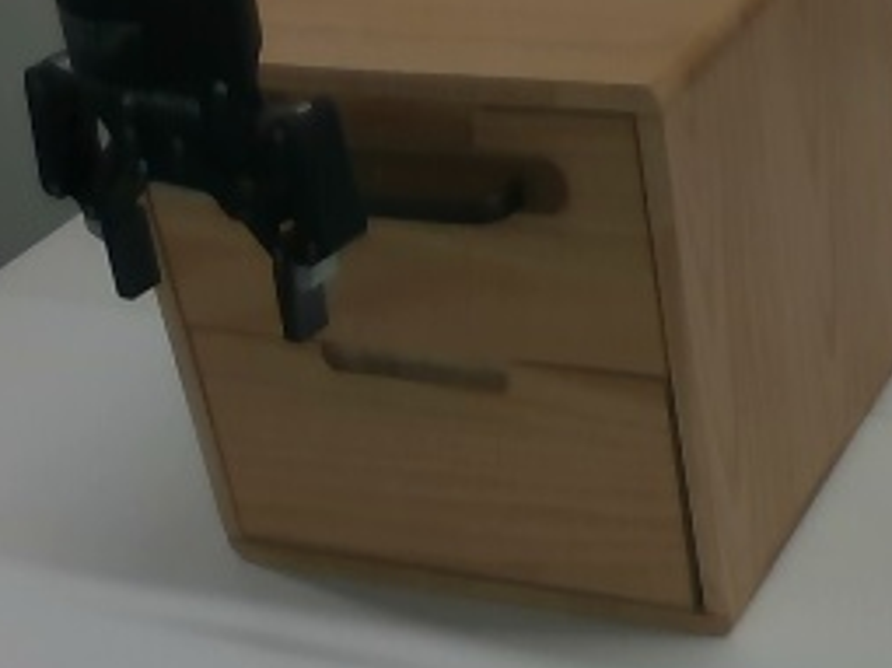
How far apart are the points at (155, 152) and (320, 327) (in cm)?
9.5
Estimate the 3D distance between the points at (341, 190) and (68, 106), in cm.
12.7
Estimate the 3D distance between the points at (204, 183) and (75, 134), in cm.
8.2
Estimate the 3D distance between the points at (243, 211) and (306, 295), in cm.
4.3
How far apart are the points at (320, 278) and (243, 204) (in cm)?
4.5
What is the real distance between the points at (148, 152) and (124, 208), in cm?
5.1
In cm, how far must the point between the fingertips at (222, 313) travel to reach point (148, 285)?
4.4
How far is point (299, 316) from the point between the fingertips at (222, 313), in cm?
5.2
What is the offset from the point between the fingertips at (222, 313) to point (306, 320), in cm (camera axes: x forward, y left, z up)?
-3.5, -4.1, -0.6
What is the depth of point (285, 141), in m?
0.807
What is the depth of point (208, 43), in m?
0.800
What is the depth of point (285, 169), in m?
0.815
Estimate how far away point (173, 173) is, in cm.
85.1
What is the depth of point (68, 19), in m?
0.799
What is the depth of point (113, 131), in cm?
84.3
